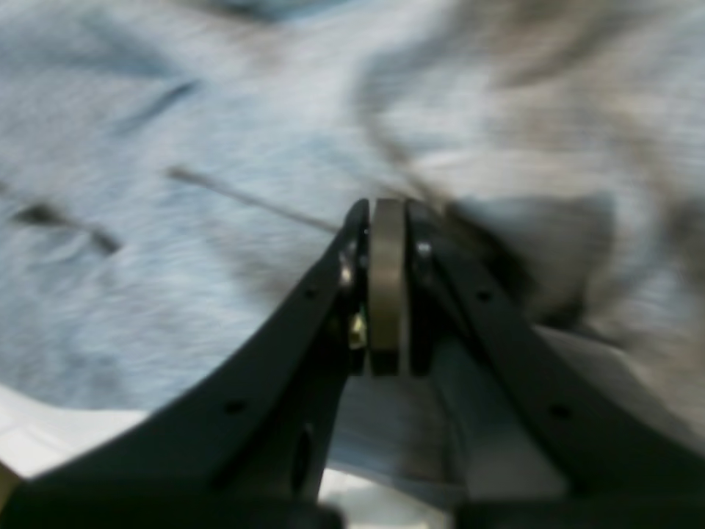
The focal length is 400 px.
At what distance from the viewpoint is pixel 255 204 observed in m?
0.158

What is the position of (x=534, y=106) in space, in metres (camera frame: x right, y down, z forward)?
(0.055, -0.048, 0.116)

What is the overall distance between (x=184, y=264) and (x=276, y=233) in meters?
0.044

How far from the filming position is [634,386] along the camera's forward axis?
0.118 metres

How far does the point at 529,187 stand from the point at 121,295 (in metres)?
0.173

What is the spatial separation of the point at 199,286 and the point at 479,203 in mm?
117

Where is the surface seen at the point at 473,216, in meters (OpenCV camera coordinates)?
(0.038, -0.015, 0.123)

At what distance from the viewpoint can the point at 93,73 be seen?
0.570ft

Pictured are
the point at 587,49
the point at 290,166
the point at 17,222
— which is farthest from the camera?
the point at 17,222

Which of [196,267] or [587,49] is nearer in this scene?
[587,49]

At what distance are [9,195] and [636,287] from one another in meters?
0.263

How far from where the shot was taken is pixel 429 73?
12.5cm

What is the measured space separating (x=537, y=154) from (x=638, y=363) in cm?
7.3

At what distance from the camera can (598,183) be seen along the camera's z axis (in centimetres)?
11.1

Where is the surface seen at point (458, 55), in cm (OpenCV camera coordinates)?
(3.3, -6.4, 12.1)

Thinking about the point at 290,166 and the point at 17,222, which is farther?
the point at 17,222

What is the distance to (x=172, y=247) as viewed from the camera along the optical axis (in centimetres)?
17.3

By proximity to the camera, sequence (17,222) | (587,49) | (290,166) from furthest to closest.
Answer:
1. (17,222)
2. (290,166)
3. (587,49)

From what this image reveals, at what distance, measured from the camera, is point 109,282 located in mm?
190

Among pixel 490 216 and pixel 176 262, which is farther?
pixel 176 262

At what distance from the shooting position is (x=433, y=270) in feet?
0.298

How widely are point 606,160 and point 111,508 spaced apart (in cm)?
13.1

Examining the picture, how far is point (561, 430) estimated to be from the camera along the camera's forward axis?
5.1 cm
